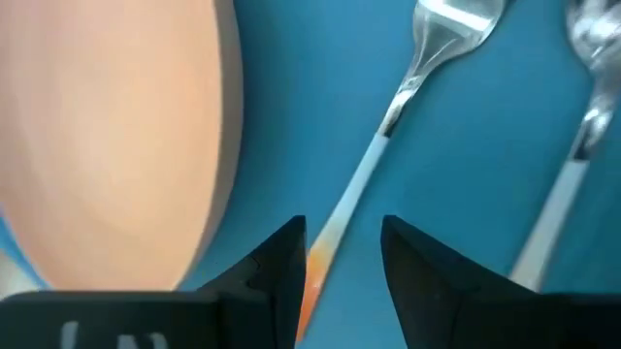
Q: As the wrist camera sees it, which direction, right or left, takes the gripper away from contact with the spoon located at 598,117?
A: left
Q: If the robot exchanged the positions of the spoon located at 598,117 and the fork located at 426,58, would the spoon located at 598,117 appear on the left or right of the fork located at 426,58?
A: left
